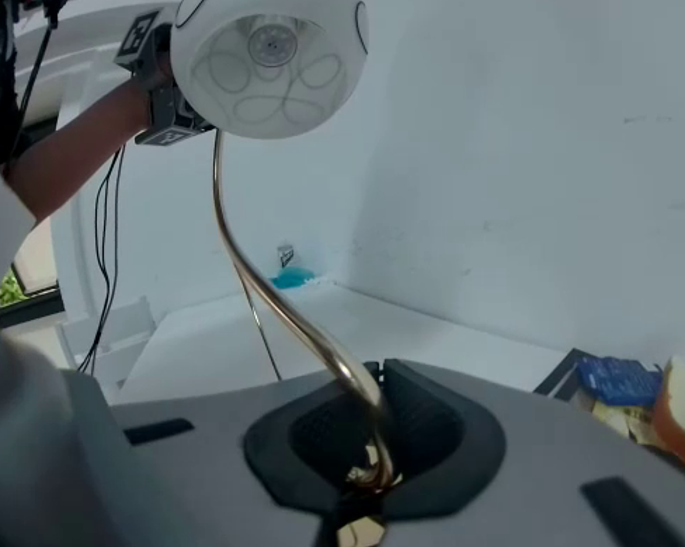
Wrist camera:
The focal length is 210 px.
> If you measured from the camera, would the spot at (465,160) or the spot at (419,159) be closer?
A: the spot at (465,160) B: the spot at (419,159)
A
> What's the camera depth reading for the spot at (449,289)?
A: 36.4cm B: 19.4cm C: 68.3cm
A
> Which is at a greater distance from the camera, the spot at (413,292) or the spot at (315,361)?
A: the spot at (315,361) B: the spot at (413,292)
B
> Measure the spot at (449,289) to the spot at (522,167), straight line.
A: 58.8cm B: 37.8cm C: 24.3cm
C
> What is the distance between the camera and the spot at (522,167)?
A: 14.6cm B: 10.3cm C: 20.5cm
C
